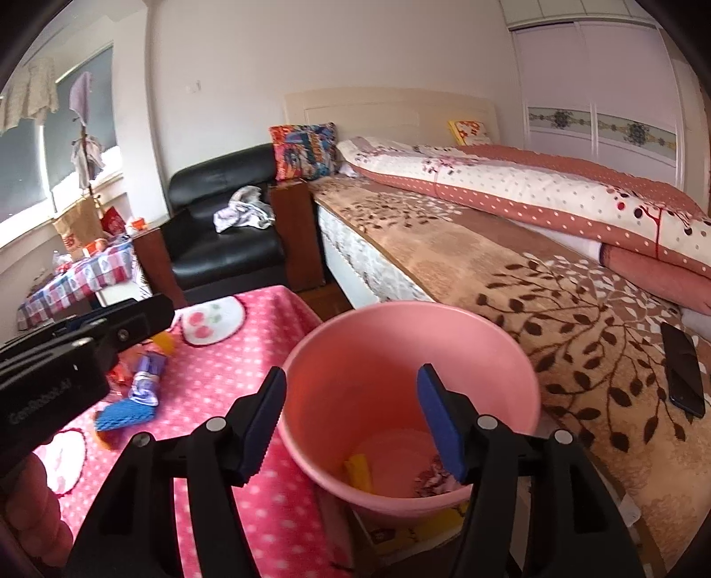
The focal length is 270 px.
the depth at the crumpled patterned scrap @ (433,478) (m)? Tell me briefly. -> 0.306 m or so.
What distance separates the yellow wrapper @ (360,471) from point (188,509) (m)? Tell me briefly. -> Just about 0.240 m.
What's the distance to the pink bucket @ (400,307) from the camera position (m)? Tell me briefly. -> About 0.307 m.
Judging from the image, how far is the crumpled patterned scrap @ (433,478) from the purple wrapper @ (147,378) (m)? Tell me briefly. -> That's roughly 0.392 m.
Is point (188,509) or the yellow wrapper @ (360,471) the nearer one? Tell me briefly. -> That would be point (188,509).
Estimate how far from the lens the purple wrapper @ (147,378) is. (Unit: m) Tell me briefly. -> 0.252 m from the camera.
Tell me the distance from the camera to point (136,375). (Unit: m) Tell me briefly. -> 0.252 m from the camera.
